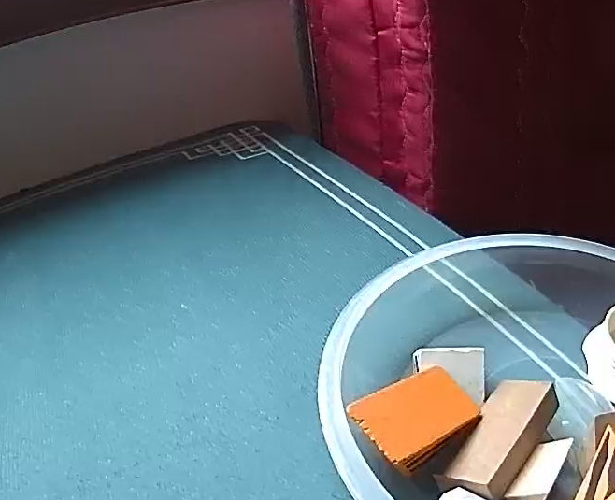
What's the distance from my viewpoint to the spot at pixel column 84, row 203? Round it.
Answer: 48 centimeters
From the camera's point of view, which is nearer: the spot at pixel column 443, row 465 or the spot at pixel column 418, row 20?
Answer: The spot at pixel column 443, row 465
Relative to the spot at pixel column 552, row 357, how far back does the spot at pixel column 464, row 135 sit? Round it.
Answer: 11 centimeters
